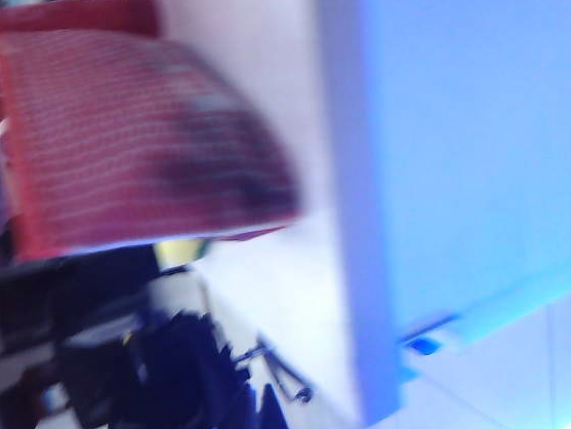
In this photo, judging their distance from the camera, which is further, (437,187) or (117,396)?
(117,396)

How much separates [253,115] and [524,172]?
0.134 metres

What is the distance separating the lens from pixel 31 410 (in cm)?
205.3

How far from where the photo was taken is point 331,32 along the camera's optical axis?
0.530 ft

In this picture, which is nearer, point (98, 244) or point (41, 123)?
point (98, 244)

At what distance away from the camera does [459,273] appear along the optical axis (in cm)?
21.4

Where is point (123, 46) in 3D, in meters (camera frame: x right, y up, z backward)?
(-0.086, 0.089, -0.251)

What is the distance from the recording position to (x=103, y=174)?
0.162m

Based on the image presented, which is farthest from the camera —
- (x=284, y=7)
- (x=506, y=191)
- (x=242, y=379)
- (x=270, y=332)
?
(x=242, y=379)

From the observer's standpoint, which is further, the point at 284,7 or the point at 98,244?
the point at 284,7

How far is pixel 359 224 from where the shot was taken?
0.590 feet

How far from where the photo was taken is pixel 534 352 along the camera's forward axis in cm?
104.4

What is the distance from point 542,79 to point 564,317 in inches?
35.79

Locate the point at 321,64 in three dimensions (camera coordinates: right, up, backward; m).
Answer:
(0.013, 0.053, -0.162)

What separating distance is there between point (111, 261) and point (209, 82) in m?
1.545

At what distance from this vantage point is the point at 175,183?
0.556ft

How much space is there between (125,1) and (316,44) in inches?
8.42

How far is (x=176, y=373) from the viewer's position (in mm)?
2123

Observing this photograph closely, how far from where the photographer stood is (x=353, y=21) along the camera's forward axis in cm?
16.5

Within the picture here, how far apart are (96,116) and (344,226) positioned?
0.108 m

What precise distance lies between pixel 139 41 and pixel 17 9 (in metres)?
0.099

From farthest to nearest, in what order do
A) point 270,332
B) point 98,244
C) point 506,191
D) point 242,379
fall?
1. point 242,379
2. point 270,332
3. point 506,191
4. point 98,244

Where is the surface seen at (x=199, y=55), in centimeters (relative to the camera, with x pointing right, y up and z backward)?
(-5.0, 9.1, -27.0)
